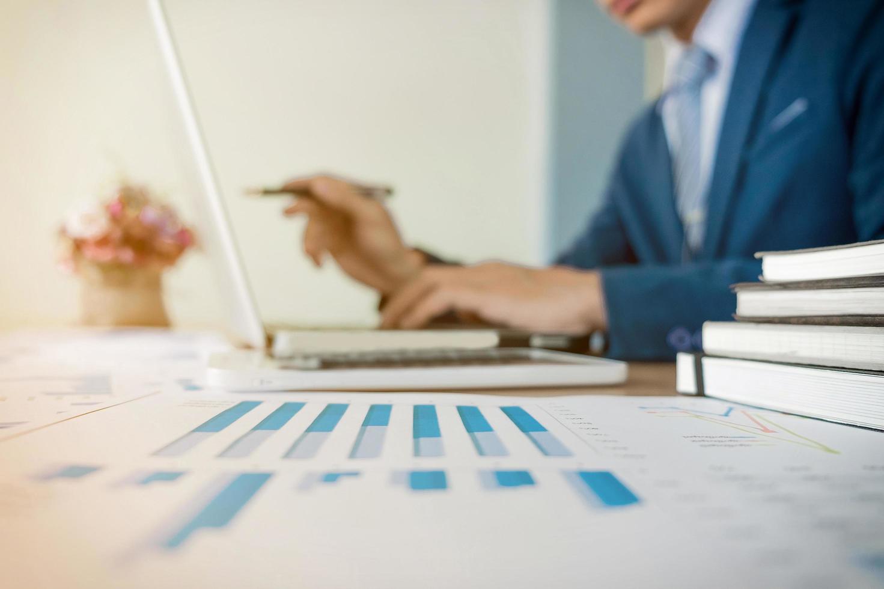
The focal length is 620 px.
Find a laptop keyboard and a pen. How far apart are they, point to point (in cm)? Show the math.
Laptop keyboard: pixel (418, 358), depth ≈ 35.4 cm
Pen: pixel (303, 193), depth ≈ 49.1 cm
Difference in the image plane ≈ 15.2 cm
Depth difference = 49.1 - 35.4 = 13.7 cm
Total distance = sqrt(difference in the image plane^2 + depth difference^2) = sqrt(15.2^2 + 13.7^2) = 20.5 cm
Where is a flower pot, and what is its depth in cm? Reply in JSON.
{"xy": [122, 296], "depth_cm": 78.3}
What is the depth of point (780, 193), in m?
0.548
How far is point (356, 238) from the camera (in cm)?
57.7
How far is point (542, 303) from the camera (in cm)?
45.1
